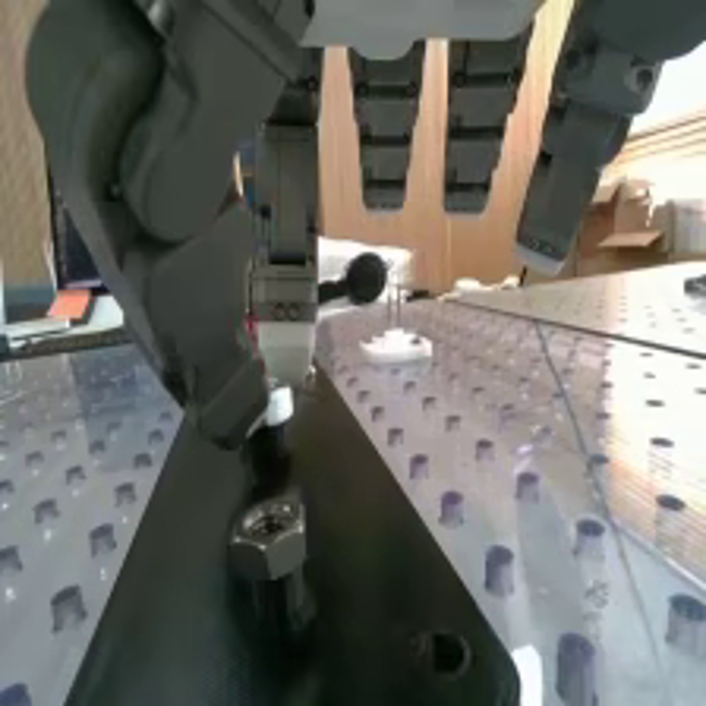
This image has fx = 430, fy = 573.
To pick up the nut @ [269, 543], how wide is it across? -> It's about 1.3 centimetres across.
